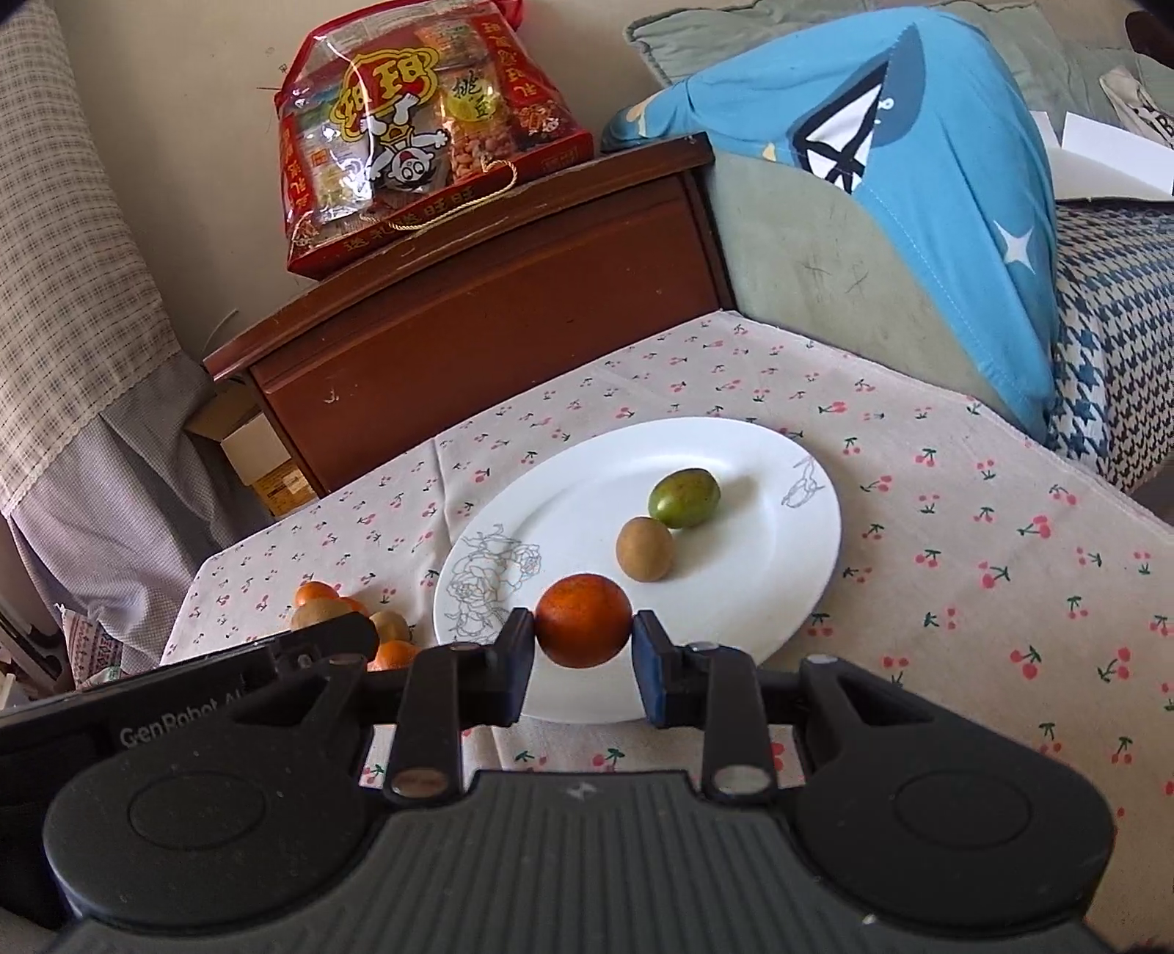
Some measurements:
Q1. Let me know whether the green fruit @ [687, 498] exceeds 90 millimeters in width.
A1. No

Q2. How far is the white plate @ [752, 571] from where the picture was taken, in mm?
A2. It's 228 millimeters away.

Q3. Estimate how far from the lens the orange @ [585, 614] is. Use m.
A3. The camera is 0.136 meters from the orange @ [585, 614].

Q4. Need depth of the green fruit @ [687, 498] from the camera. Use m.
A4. 0.252 meters.

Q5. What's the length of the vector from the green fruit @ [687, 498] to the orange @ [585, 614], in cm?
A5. Around 12.9 centimeters, point to point.

